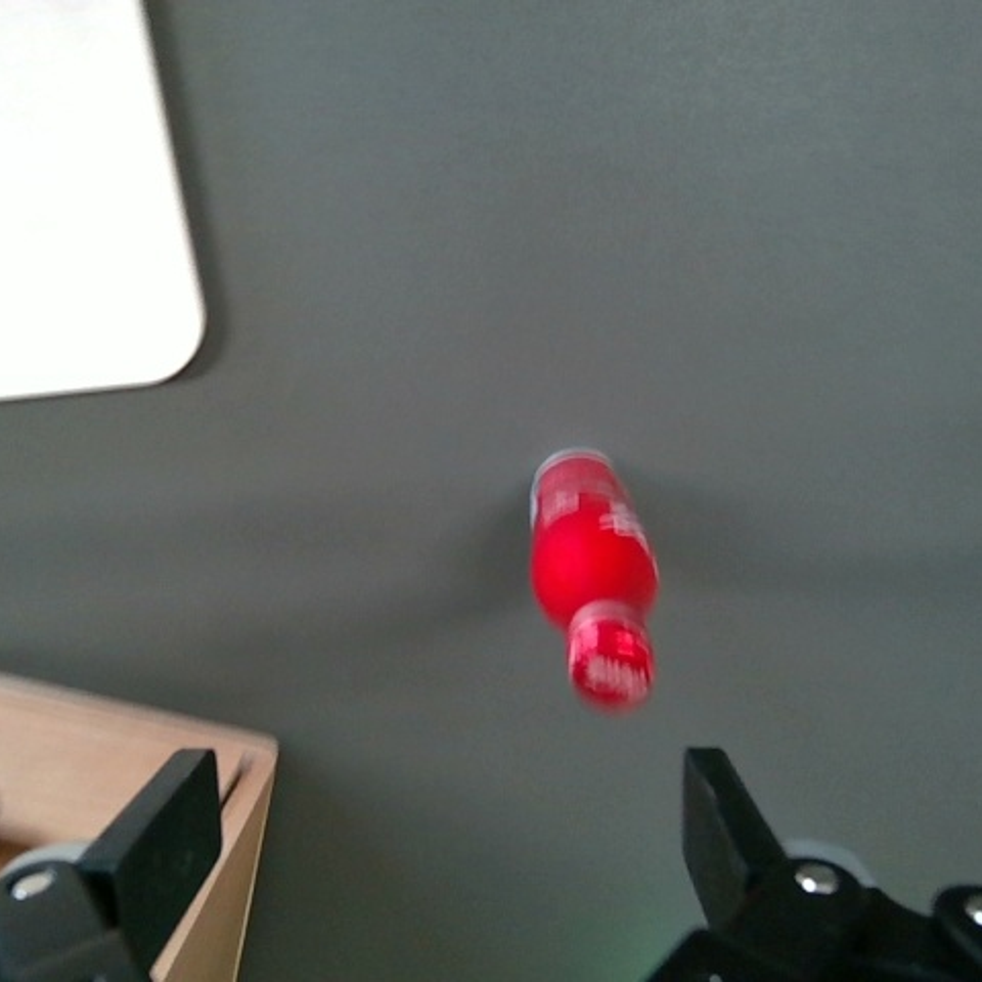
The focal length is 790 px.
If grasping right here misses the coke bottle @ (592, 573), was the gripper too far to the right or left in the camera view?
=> Left
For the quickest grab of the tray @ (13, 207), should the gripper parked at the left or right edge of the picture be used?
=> Left
